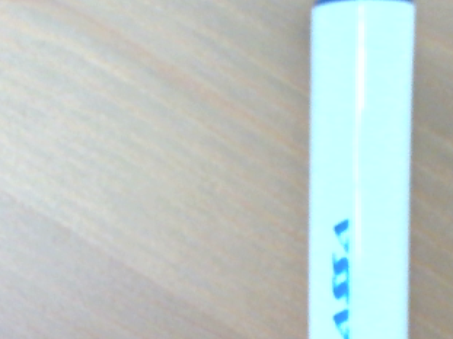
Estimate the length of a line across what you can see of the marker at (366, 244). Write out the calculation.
Physical span ≈ 1.5 cm
Endpoints: (309, 243), (409, 245)
Apparent span = √((409 − 309)² + (245 − 243)²) = 100 px
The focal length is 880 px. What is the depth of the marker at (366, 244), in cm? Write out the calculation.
Distance = focal length × physical span ÷ apparent span = 880 × 1.5 ÷ 100 = 13.2 cm
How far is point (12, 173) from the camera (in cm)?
14.9
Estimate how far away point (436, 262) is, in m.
0.151
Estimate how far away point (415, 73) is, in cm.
15.0
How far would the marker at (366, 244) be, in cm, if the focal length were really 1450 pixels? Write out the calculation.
Distance = focal length × physical span ÷ apparent span = 1450 × 1.5 ÷ 100 = 21.8 cm
